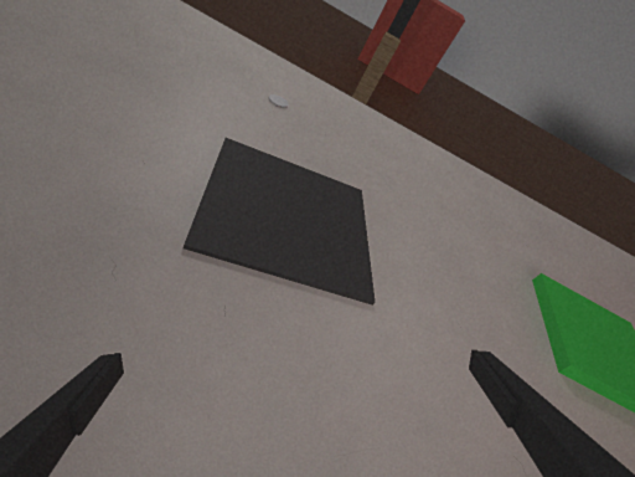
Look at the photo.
**Question:** is the tile at [284, 222] behind the coin at [278, 101] depth-wise
**Answer:** No

**Question:** I need to know: is the surface at [156, 401] over 86 millimetres from the camera?
**Answer:** Yes

**Question:** Work out how far the surface at [236, 57] is from the camera's viewpoint.
**Answer:** Approximately 371 millimetres.

**Question:** What depth would a depth sensor at the camera report for the surface at [228, 143]?
**Answer:** I'd estimate 262 millimetres.

**Question:** How far into the scene is the surface at [251, 237], counting from the camera?
**Answer:** It's roughly 210 millimetres from the lens.

